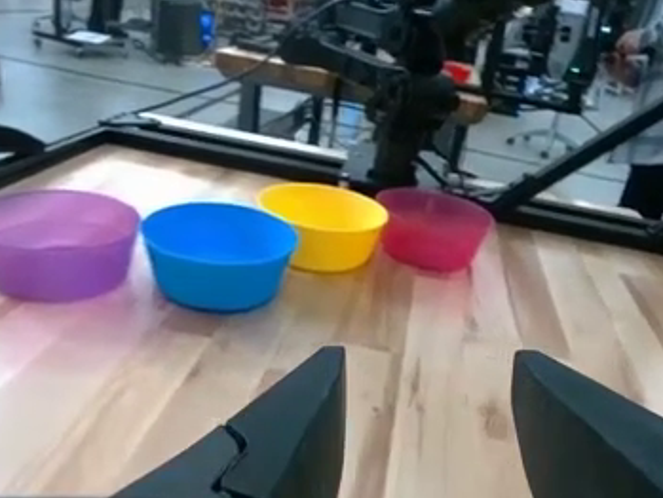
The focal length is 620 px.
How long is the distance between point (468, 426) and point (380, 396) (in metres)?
0.06

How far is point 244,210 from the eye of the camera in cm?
54.4

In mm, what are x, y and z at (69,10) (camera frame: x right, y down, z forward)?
(-1878, -1713, 4643)

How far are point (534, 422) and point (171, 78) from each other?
4.68 meters

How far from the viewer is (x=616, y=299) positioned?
0.59 meters

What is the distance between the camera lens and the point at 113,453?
335 mm

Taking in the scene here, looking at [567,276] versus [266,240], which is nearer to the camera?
[266,240]

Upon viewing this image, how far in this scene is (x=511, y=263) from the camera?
64.4 cm

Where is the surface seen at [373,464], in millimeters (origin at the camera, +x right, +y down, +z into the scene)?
(24, 124, 347)

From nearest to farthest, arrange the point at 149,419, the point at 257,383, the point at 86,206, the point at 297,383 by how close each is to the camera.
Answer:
1. the point at 297,383
2. the point at 149,419
3. the point at 257,383
4. the point at 86,206

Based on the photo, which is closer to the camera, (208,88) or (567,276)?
(567,276)

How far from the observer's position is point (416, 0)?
679mm

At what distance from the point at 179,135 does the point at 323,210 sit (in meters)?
0.33

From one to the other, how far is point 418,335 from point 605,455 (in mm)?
418

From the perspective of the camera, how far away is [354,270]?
1.905ft

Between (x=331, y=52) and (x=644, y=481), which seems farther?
(x=331, y=52)

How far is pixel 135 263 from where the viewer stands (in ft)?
1.77

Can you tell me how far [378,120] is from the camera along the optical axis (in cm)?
75.4

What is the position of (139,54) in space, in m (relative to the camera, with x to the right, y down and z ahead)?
(-1.542, -1.571, 5.177)

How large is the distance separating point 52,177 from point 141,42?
458.2 cm

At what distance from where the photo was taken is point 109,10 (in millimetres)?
4599

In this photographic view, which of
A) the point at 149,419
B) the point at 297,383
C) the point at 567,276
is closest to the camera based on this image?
the point at 297,383

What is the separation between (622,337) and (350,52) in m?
0.46
